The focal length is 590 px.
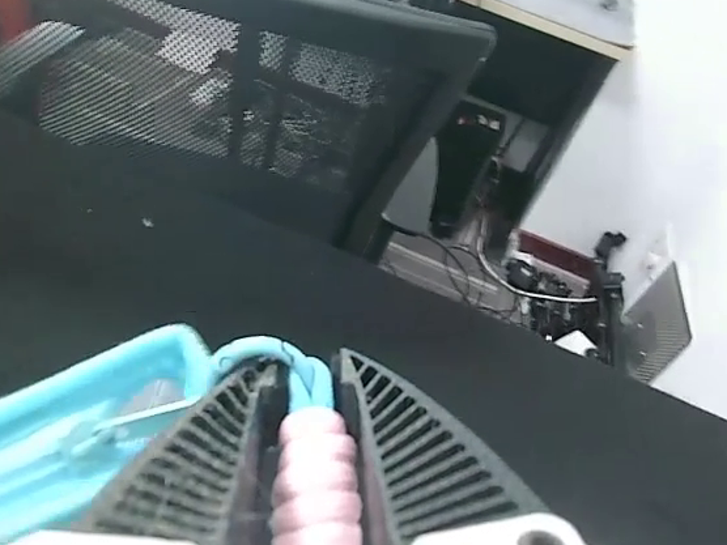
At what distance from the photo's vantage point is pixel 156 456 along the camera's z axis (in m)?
0.09

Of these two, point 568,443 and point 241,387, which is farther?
point 568,443

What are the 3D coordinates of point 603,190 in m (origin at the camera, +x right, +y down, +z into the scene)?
(0.533, -0.183, 1.326)

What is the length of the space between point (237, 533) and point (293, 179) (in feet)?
1.47

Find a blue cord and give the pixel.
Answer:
[259, 354]

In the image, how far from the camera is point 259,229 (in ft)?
1.54

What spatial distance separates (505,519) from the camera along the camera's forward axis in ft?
0.28

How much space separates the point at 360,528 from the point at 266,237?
37.5 cm

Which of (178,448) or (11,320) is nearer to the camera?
(178,448)

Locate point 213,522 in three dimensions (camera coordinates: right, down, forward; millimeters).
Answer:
(-20, 34, 81)

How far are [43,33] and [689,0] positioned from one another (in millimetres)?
1074

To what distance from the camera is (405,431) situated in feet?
0.34

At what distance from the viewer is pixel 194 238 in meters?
0.45

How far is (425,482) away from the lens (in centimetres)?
9.3

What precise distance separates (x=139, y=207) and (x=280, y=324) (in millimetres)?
154

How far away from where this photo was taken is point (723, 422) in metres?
0.44

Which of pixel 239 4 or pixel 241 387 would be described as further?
pixel 239 4

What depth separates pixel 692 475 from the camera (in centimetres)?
39.8
